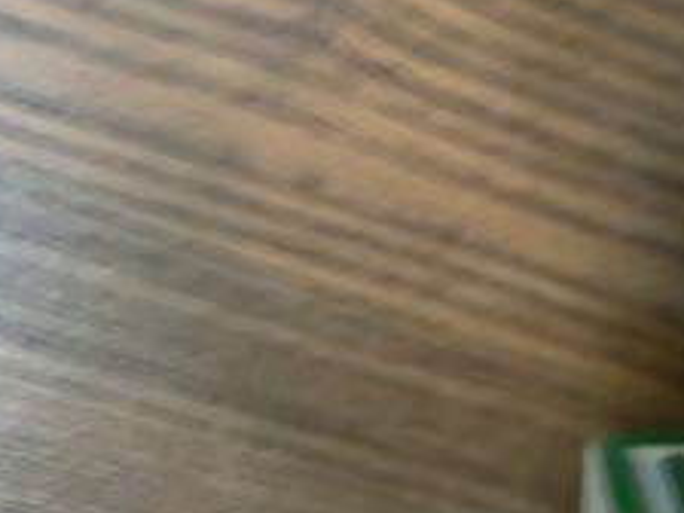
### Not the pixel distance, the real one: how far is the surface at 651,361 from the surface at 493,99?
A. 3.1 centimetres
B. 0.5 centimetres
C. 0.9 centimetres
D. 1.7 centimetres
A

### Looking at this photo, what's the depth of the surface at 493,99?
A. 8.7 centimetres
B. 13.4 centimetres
A

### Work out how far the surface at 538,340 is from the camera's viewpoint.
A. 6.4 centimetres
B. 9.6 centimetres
B

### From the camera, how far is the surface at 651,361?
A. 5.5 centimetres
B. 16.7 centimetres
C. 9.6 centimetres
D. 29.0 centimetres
C

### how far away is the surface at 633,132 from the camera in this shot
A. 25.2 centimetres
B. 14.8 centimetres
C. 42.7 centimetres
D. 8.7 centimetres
D

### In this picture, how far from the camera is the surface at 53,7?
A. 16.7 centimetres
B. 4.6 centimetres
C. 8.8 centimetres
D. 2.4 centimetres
C

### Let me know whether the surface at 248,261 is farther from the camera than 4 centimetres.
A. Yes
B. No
A

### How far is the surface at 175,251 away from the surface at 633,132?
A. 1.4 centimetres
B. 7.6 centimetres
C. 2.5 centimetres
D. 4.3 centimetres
D

